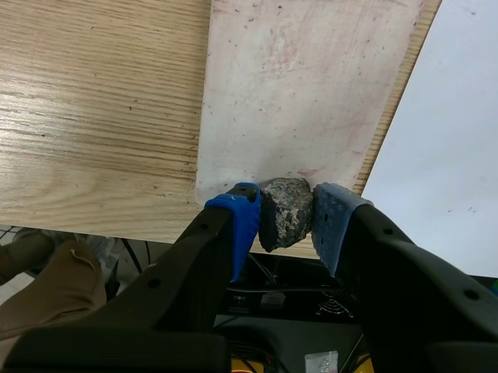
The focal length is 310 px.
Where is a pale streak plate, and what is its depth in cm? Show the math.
Location: (304, 86)
Edge pixels: (202, 102), (388, 102)
Apparent size = 388 - 202 = 186 px
Physical size ~ 6.8 cm
Depth = focal length * physical size / apparent size = 310 * 6.8 / 186 = 11.3 cm
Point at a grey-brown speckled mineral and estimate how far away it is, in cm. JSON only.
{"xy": [286, 209], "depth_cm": 13.7}
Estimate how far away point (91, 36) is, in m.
0.099
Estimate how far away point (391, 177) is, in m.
0.135
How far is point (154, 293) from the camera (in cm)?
7.5
